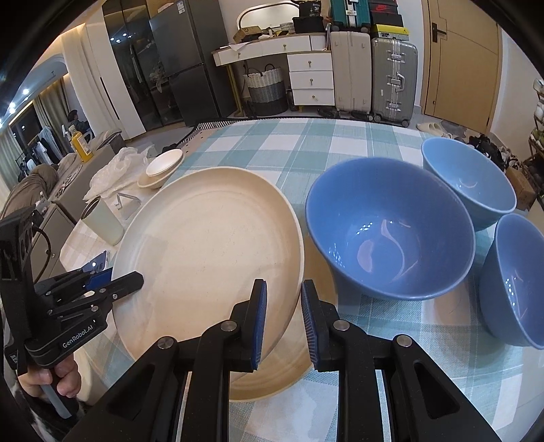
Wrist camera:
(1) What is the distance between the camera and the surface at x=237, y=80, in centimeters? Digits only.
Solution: 189.5
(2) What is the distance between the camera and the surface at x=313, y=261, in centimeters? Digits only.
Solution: 24.9
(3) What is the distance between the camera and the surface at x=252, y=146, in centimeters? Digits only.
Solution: 49.7
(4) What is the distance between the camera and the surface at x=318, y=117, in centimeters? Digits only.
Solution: 175.6
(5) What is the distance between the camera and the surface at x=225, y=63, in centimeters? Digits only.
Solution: 152.4
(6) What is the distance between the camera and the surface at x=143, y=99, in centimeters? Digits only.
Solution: 213.7
